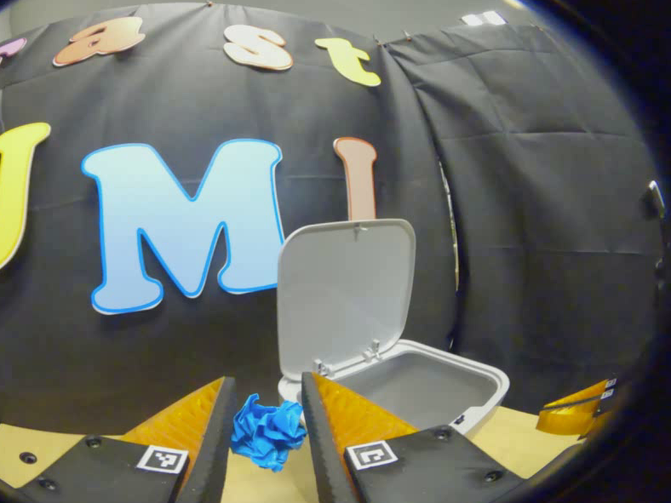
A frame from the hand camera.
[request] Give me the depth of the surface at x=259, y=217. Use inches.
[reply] 19.7 in
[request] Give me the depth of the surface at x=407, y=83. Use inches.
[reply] 36.8 in
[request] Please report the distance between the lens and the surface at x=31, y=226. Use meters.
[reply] 0.239 m
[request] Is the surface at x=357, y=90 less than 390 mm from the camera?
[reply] no
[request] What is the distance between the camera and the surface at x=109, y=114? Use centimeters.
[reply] 32.9 cm
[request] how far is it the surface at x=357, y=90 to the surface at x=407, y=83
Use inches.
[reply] 13.4 in
